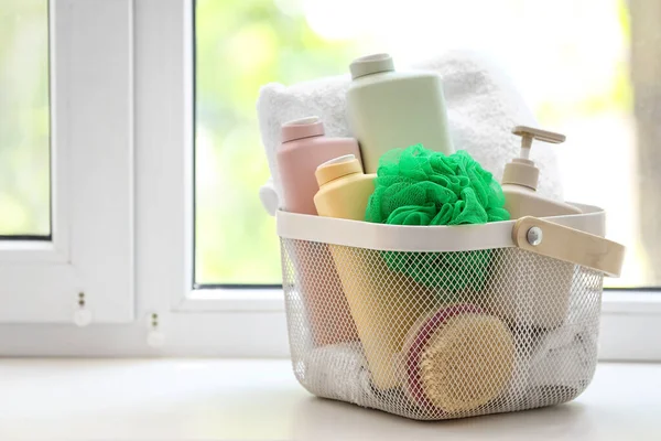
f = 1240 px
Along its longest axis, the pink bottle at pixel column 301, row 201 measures 8.0 inches.
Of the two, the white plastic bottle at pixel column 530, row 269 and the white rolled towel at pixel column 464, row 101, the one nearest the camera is the white plastic bottle.
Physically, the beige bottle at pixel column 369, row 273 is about 7.8 inches in length.
